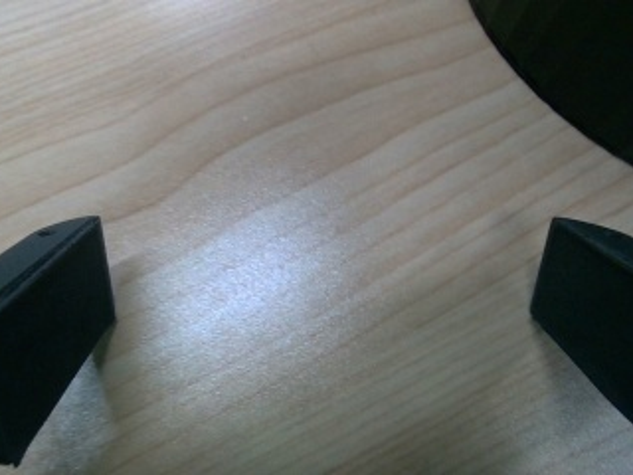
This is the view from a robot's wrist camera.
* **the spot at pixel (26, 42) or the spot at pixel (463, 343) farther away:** spot at pixel (26, 42)
